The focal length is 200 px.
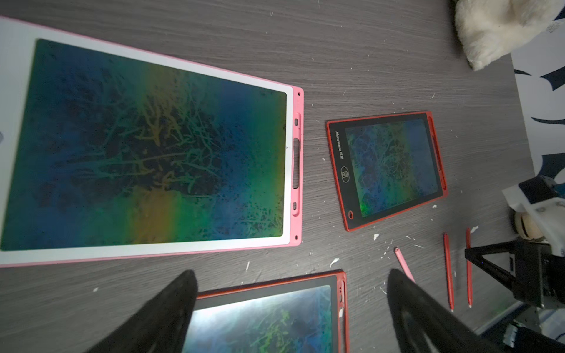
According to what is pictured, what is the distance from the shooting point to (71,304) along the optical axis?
0.165 m

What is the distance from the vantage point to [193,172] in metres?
0.206

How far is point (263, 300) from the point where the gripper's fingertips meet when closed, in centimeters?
14.9

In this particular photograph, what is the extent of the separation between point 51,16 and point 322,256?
35.8 centimetres

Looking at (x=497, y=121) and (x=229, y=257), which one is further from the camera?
(x=497, y=121)

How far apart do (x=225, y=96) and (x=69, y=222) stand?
0.178 meters

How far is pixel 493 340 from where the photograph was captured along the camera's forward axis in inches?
13.31

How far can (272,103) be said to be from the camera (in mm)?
245

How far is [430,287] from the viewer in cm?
31.3

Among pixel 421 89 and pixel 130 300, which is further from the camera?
pixel 421 89

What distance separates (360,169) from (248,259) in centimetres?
18.7

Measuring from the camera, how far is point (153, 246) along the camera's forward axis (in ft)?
0.614

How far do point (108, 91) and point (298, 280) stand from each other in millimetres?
269

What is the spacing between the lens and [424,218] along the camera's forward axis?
325 millimetres

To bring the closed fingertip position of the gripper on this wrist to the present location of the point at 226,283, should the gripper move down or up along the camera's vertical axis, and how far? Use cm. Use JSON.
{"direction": "down", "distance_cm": 6.1}

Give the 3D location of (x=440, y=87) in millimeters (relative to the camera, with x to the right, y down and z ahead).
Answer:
(296, -151, 376)

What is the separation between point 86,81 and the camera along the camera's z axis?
18.2 cm

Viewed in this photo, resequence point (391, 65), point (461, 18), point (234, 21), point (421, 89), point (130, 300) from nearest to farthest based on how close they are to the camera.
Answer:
point (130, 300) < point (234, 21) < point (391, 65) < point (421, 89) < point (461, 18)

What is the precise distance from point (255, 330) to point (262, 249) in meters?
0.077

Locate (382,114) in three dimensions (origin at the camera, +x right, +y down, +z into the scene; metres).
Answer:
(0.156, -0.086, 0.315)

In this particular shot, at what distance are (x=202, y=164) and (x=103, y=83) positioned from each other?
4.45 inches

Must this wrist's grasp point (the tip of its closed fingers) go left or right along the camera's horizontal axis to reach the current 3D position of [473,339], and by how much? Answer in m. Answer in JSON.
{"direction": "right", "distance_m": 0.055}

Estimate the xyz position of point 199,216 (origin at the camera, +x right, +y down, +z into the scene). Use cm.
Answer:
(-8.9, 4.3, 20.3)

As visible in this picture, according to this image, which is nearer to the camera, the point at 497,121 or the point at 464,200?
the point at 464,200

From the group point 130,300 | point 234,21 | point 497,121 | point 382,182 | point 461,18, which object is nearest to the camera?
point 130,300

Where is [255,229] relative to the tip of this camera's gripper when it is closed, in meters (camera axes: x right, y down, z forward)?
(-0.033, 0.010, 0.128)

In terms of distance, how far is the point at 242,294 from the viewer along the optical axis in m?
0.211
